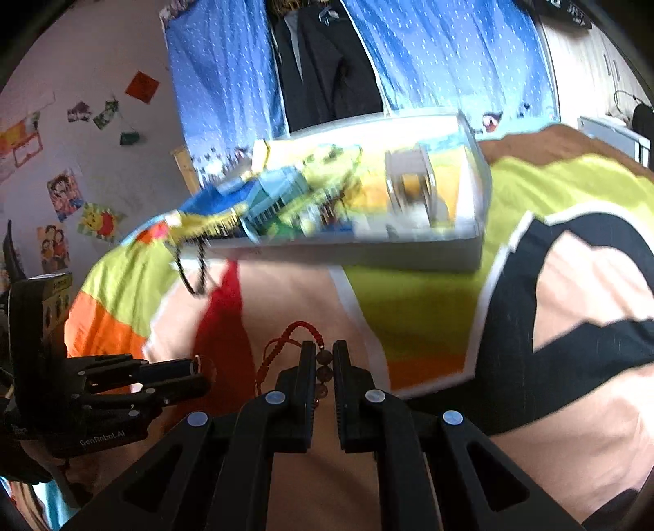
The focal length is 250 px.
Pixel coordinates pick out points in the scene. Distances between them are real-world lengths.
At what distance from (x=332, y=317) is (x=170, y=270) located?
0.882ft

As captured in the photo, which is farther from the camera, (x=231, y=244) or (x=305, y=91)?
(x=305, y=91)

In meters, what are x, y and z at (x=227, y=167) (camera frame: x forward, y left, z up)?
(1.087, 0.473, 0.583)

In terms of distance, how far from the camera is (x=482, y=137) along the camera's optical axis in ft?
0.963

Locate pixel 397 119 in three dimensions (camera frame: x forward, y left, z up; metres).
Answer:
(0.270, -0.099, 0.219)

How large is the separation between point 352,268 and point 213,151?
1.226m

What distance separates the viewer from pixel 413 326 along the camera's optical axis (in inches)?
6.02

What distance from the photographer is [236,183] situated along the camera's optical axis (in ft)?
1.186

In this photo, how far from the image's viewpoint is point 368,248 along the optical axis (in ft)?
0.476

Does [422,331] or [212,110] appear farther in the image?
[212,110]

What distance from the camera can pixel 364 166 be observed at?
0.259m

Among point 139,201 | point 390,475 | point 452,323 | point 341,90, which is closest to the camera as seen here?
point 390,475

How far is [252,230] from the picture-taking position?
23.0 centimetres

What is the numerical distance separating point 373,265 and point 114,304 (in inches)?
18.15

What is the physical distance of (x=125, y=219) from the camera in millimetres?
1585

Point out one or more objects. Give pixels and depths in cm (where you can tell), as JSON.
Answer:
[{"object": "box", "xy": [367, 253], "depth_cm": 15.1}, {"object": "red cord bracelet", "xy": [294, 331]}]

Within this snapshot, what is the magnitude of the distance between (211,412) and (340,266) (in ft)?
0.532

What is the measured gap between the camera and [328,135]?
0.331m
